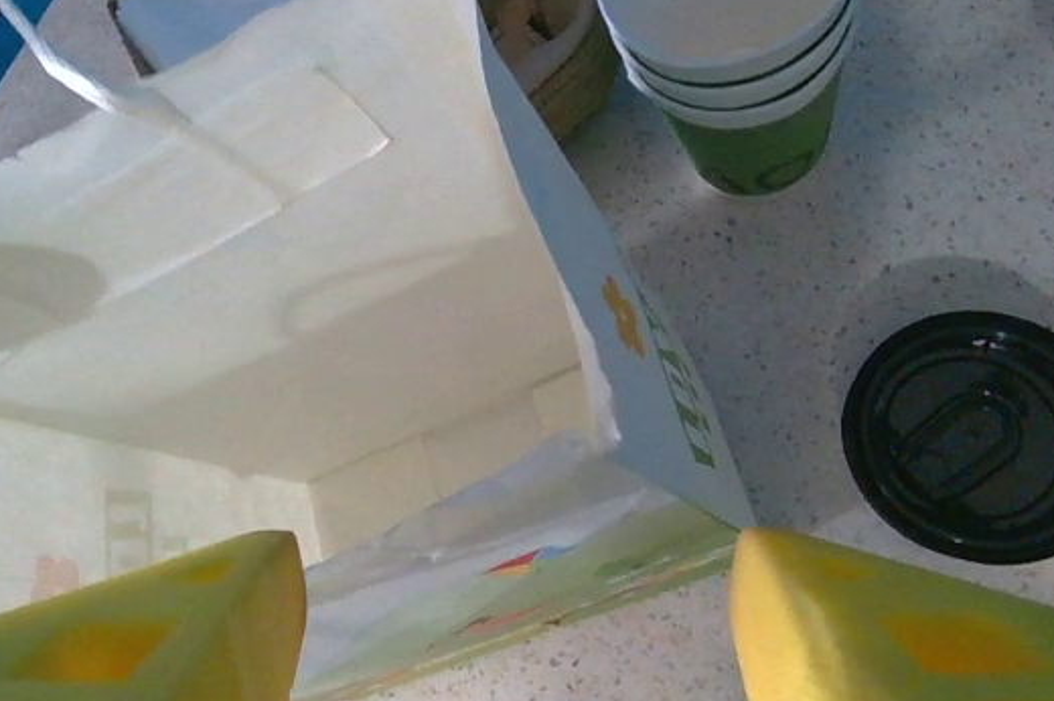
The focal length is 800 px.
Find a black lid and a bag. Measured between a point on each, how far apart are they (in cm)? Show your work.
Black lid: at (984, 430), depth ≈ 29.5 cm
Bag: at (319, 296), depth ≈ 22.6 cm
Offset in the image plane ≈ 23.9 cm
Depth offset = 29.5 - 22.6 = 6.9 cm
Distance = sqrt(offset in the image plane^2 + depth offset^2) = sqrt(23.9^2 + 6.9^2) = 24.9 cm
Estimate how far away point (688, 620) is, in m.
0.336
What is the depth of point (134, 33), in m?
0.518
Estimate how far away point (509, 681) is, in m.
0.355
